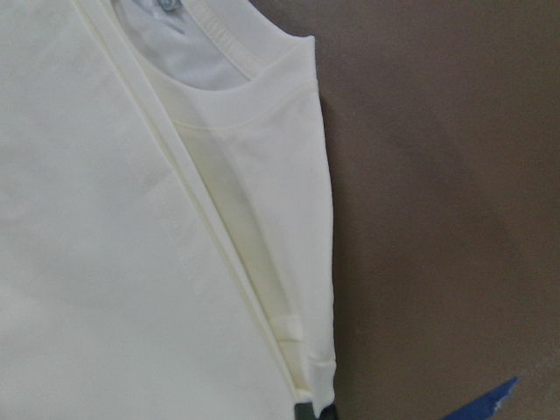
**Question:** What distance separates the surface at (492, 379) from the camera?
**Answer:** 19.0 cm.

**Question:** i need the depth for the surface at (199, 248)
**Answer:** 21.6 cm.

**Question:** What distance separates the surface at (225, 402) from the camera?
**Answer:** 19.9 cm.

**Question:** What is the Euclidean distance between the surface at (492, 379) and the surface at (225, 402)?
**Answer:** 12.8 cm.

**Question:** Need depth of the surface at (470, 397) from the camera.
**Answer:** 19.1 cm.

